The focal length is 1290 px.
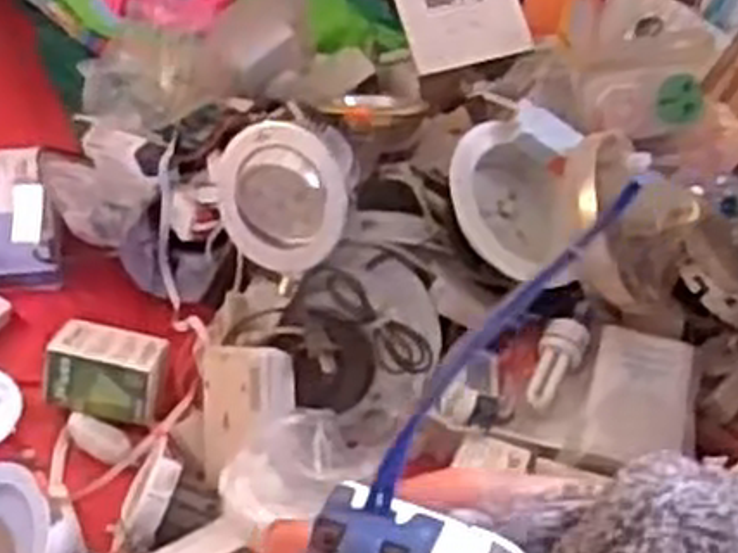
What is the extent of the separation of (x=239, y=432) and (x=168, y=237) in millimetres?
199

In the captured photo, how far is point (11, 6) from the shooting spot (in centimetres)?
133.6

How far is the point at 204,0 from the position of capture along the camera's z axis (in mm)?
1087

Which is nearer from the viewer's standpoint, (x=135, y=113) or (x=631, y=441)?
(x=631, y=441)

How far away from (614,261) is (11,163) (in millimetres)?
489

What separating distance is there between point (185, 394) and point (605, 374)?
1.054ft

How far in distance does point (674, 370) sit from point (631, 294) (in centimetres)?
6.5

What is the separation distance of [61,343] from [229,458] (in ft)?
0.530

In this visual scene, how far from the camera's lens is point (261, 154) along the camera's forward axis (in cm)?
93.5

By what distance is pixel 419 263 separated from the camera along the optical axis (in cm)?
97.4

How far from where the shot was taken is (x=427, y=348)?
3.114 feet

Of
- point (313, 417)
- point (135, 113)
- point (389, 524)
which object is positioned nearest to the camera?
point (389, 524)

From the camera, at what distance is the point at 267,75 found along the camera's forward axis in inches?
40.70

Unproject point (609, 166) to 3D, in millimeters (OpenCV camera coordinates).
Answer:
(181, -83, 967)

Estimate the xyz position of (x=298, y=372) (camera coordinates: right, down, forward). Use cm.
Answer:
(-5.2, 7.0, 93.9)

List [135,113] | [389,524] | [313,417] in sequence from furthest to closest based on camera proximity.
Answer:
[135,113], [313,417], [389,524]

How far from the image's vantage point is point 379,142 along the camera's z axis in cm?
103.7

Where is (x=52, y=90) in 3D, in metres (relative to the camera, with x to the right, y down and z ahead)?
(-0.309, -0.181, 1.263)

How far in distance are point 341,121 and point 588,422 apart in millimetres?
308

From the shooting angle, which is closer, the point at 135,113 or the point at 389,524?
the point at 389,524

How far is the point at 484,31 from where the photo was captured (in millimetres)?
1083

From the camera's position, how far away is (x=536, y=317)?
1.005 meters
